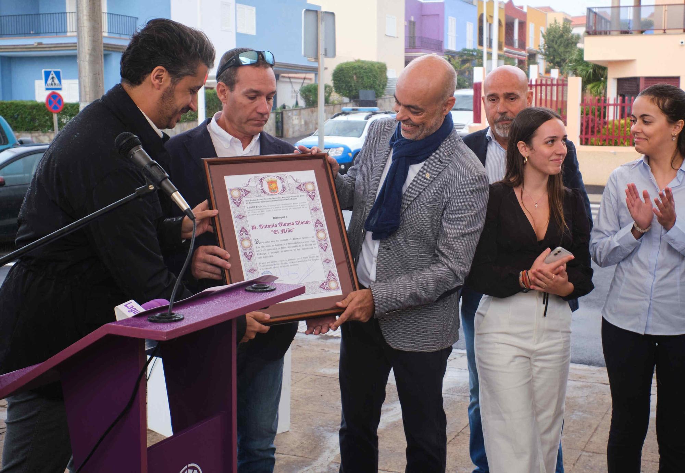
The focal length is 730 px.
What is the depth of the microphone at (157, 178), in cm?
215.8
